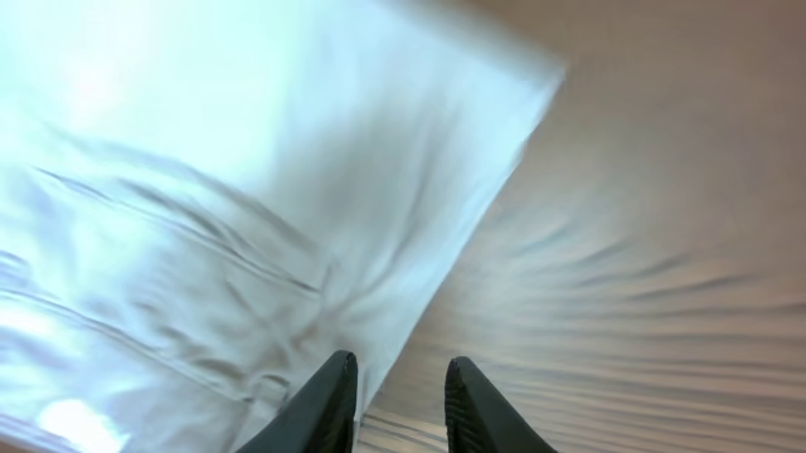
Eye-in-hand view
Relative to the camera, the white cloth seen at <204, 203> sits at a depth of 0.195 m.
